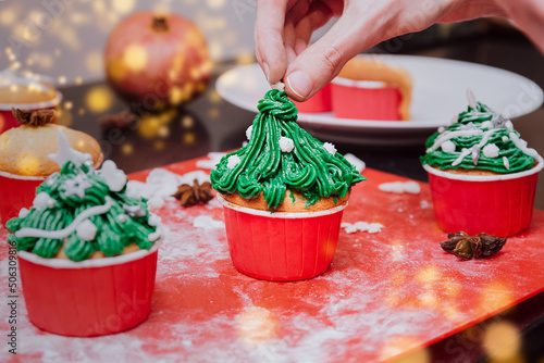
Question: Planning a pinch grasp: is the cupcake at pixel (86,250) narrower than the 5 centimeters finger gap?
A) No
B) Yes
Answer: A

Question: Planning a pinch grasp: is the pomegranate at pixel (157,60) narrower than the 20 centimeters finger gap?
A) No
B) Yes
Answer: B

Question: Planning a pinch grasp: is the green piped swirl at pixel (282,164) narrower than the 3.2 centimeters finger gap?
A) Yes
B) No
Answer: B

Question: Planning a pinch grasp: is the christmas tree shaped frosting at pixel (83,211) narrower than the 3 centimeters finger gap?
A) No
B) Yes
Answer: A

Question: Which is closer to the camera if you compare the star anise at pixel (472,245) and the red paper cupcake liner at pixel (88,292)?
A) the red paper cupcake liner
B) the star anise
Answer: A

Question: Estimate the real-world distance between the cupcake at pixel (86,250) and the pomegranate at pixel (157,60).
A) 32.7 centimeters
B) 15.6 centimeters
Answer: A

